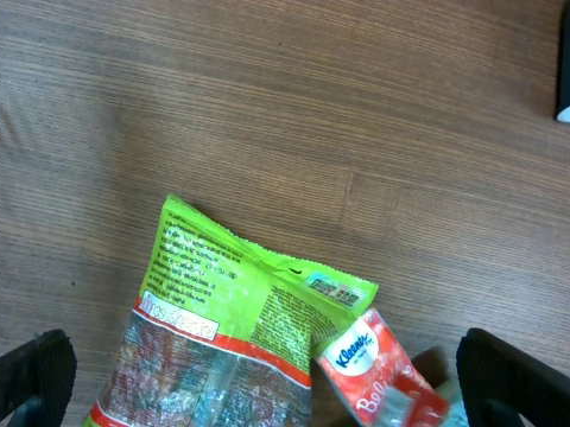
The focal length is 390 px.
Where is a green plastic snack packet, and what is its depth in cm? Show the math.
Position in the image: (245, 308)
Endpoints: (133, 312), (309, 389)
Size in pixels = sqrt((309 - 133)**2 + (389 - 312)**2) = 192 px
Real size ~ 11.2 cm
Depth = focal length * real size / size in pixels = 390 * 11.2 / 192 = 22.8 cm
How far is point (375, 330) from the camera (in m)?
0.248
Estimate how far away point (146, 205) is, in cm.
25.4
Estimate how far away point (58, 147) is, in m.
0.246
